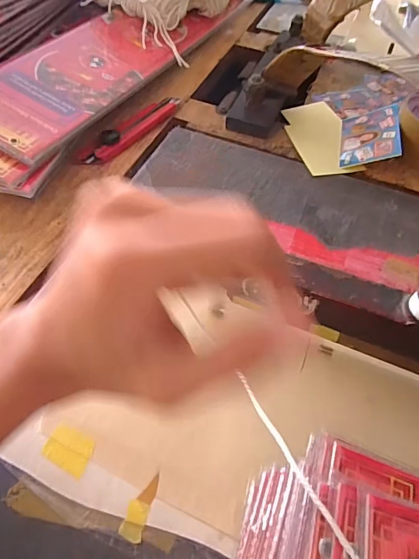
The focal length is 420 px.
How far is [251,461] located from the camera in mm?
257

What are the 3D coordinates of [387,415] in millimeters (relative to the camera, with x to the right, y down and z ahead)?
(117, 89, 283)

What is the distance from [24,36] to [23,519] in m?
0.490

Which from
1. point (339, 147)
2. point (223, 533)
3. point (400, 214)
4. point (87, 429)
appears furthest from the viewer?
point (339, 147)

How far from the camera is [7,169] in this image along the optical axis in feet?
1.131

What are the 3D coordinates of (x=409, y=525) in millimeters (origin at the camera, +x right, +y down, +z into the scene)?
(80, 98, 175)

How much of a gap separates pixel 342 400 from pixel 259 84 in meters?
0.331

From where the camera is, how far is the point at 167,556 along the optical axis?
23.4 cm

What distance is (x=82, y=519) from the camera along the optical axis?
0.791ft

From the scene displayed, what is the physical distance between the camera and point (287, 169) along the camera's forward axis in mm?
432

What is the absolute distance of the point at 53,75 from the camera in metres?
0.420

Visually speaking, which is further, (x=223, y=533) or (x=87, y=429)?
(x=87, y=429)

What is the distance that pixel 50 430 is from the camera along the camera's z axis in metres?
0.266

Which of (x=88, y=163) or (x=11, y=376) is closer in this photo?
(x=11, y=376)

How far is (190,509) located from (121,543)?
0.040 m

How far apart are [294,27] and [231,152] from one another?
253mm

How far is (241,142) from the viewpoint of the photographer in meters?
0.457

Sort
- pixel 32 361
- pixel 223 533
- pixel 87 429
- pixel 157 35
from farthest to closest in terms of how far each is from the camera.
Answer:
pixel 157 35 → pixel 87 429 → pixel 223 533 → pixel 32 361

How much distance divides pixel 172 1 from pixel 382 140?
1.009 feet

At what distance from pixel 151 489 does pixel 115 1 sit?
0.547m

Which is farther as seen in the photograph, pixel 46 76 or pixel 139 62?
pixel 139 62

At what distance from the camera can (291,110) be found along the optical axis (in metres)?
0.492

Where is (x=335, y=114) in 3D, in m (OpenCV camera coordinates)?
(0.150, -0.196, 0.488)
